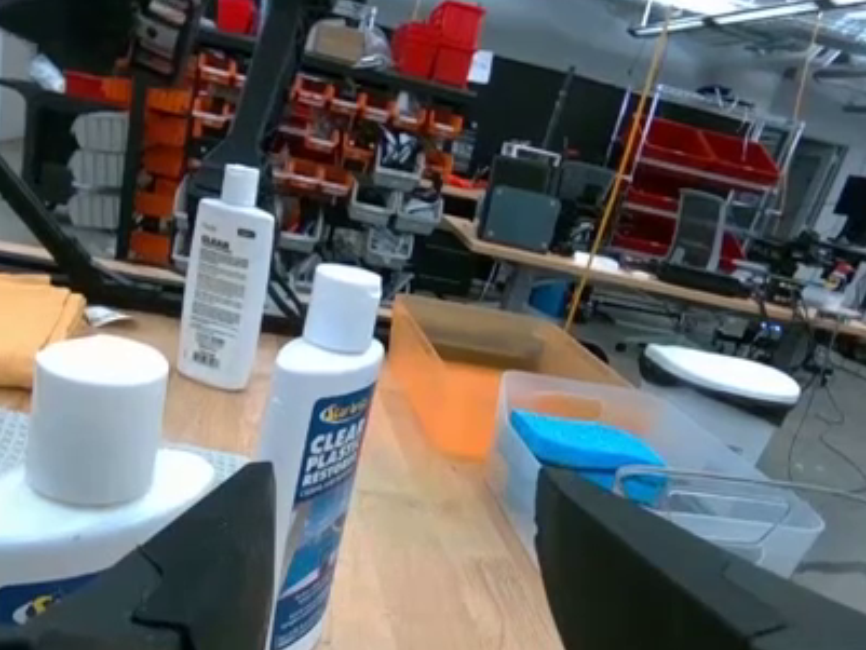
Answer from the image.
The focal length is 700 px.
From the viewpoint of this photo, the bottle near (102, 499) is 14cm away.
To grasp the bottle near (102, 499), the jaws have to slide left.
